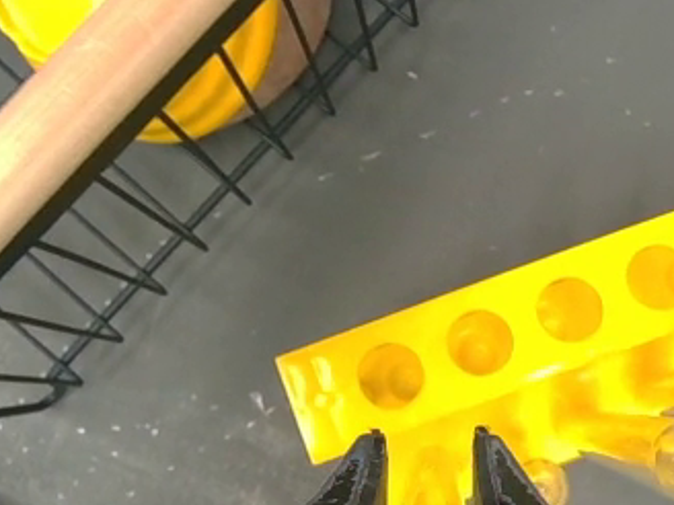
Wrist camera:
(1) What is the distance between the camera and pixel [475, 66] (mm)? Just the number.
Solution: 375
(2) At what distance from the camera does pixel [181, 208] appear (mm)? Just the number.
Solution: 381
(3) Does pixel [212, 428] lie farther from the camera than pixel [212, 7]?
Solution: Yep
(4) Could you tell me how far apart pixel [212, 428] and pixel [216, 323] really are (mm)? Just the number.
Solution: 47
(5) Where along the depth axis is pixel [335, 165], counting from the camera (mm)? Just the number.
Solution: 377
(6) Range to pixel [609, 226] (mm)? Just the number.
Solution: 353
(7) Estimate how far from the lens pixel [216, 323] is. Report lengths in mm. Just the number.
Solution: 373
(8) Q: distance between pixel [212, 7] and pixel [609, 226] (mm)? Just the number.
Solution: 227
